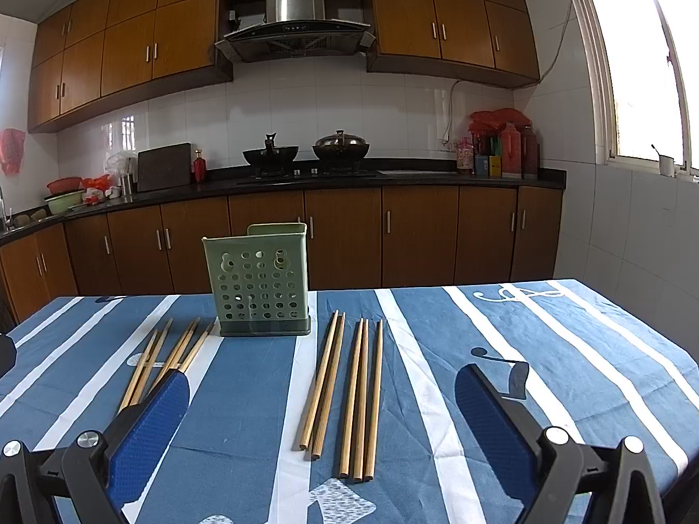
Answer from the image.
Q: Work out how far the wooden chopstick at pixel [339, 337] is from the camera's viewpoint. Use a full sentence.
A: Looking through the camera, the wooden chopstick at pixel [339, 337] is about 419 mm away.
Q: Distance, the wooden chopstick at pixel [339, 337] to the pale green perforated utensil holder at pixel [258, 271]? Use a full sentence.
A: Going straight from the wooden chopstick at pixel [339, 337] to the pale green perforated utensil holder at pixel [258, 271] covers 136 mm.
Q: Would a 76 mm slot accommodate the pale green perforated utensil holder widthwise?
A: No.
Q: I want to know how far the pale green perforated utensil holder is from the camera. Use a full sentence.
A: Along the camera's viewing axis, the pale green perforated utensil holder is 404 mm out.
